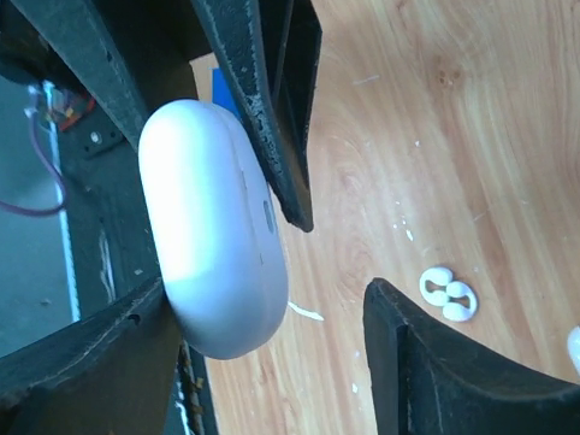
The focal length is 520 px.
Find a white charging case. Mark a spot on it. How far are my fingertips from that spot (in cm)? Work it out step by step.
Where the fingertips would meet: at (272, 284), depth ≈ 14.9 cm
White charging case: at (203, 182), depth ≈ 12.6 cm
Ahead = object depth - fingertip depth = 12.6 - 14.9 = -2.3 cm
Right of the fingertips ≈ -1.6 cm
Down from the fingertips ≈ -2.7 cm
Straight-line distance = √(ahead² + right² + down²) = √((-2.3)² + (-1.6)² + (-2.7)²) = 3.9 cm
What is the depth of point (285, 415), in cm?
42.8
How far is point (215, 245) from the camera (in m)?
0.12
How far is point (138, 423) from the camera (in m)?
0.11
